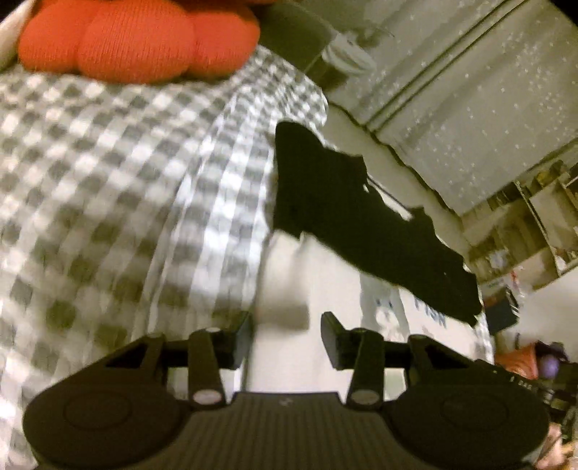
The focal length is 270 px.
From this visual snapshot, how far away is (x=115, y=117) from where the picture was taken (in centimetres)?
17.6

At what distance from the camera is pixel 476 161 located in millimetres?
1513

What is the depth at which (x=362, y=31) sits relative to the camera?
111.3cm

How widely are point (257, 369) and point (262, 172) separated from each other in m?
0.161

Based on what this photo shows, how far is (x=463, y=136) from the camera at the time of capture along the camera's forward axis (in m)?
1.418

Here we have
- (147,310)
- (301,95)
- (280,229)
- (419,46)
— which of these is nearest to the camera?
(147,310)

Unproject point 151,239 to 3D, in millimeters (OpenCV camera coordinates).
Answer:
(-87, -11, 163)

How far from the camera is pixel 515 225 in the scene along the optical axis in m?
1.614

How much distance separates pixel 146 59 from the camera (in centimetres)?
18.1

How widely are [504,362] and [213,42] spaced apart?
6.233ft

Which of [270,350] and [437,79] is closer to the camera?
[270,350]

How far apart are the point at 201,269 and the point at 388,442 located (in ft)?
0.472

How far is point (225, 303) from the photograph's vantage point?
161mm

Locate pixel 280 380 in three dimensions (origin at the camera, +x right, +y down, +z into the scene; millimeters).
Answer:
(-2, 77, 155)

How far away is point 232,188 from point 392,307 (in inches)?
7.35

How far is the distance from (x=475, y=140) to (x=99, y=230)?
206.4 centimetres

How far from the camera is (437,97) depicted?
128.6 centimetres

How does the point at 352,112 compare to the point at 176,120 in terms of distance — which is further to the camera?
the point at 352,112

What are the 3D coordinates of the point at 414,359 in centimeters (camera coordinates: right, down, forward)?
(4.1, 3.3, 7.5)

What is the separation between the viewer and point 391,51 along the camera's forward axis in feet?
3.829

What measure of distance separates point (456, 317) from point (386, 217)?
0.183 meters

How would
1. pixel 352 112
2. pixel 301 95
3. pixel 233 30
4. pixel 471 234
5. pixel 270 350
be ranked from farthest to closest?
pixel 471 234 → pixel 352 112 → pixel 301 95 → pixel 233 30 → pixel 270 350
